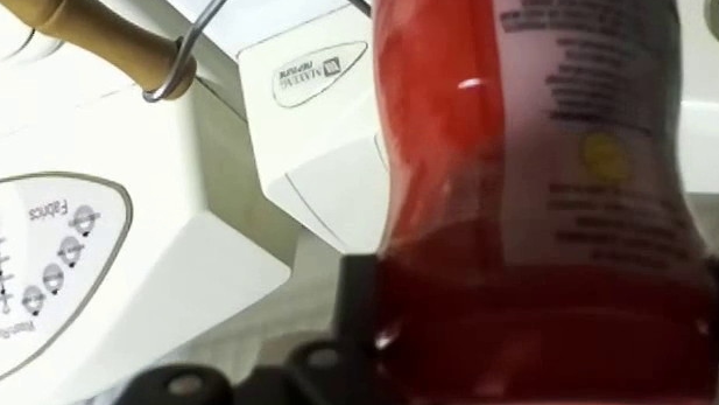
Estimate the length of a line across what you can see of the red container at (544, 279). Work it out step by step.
Real size: about 5.5 cm
Edge pixels: (387, 142), (674, 137)
Size in pixels = sqrt((674 - 387)^2 + (142 - 137)^2) = 287 px
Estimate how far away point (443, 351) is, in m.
0.138
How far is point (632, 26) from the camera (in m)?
0.163
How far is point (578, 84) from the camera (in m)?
0.155
